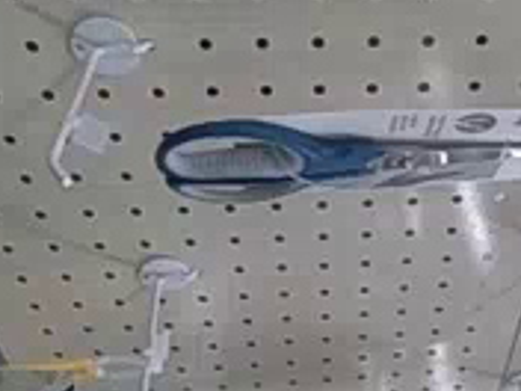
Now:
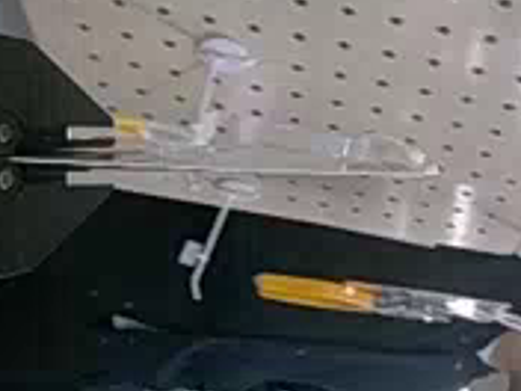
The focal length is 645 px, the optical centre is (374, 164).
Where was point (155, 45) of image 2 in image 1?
[96, 281]
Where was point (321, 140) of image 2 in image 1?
[278, 334]
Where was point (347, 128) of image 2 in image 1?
[301, 316]
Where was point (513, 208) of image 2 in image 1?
[481, 356]
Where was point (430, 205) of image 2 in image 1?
[401, 374]
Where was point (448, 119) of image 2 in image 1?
[395, 284]
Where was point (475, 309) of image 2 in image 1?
out of view
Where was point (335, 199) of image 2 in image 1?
out of view
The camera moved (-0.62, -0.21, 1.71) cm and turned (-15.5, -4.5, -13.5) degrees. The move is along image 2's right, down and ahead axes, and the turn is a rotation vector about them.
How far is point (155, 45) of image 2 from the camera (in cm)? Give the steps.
Match in image 1: (96, 281)
Lens distortion: small
With the camera's turn undone = (96, 281) rotated by (15.5, 4.5, 13.5) degrees = (155, 45)
Parallax in x = 155 - 155 = 0 px, too small to triangulate
Depth by eye ~ 43.3 cm
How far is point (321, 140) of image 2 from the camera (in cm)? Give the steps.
Match in image 1: (278, 334)
Lens distortion: small
With the camera's turn undone = (278, 334) rotated by (15.5, 4.5, 13.5) degrees = (316, 136)
Parallax in x = 316 - 321 = -5 px, too small to triangulate
Depth by eye ~ 49.7 cm
